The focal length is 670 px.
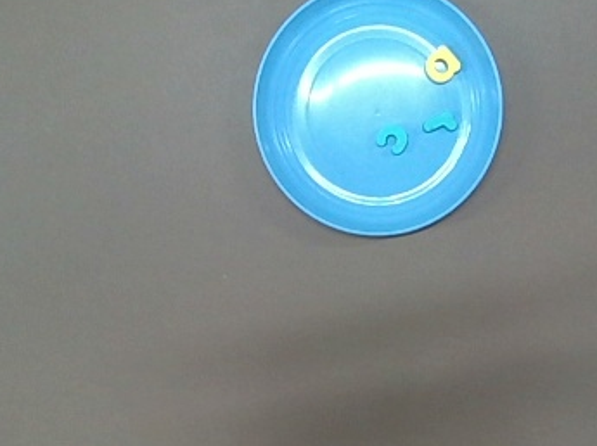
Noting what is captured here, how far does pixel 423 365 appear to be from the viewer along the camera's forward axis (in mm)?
576

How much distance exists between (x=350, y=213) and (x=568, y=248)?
0.188 meters

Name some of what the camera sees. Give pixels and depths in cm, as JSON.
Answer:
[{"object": "blue plate", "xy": [343, 127], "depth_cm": 55.7}]

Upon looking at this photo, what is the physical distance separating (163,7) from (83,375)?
12.83 inches

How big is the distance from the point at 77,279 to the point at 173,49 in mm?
214

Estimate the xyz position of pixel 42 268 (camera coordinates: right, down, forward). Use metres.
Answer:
(-0.223, 0.042, 0.609)

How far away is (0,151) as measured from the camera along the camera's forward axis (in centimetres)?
60.2

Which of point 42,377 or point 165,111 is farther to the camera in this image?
point 42,377

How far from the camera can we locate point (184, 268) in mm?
593

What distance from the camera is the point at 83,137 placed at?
1.944 ft

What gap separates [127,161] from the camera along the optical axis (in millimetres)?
590

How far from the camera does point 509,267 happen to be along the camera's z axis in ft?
1.834

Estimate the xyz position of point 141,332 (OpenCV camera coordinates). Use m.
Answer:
(-0.139, 0.098, 0.604)

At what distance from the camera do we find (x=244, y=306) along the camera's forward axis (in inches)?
23.24

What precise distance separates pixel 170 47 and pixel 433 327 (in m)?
0.321

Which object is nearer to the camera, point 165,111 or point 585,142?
point 585,142

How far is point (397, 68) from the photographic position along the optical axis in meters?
0.548
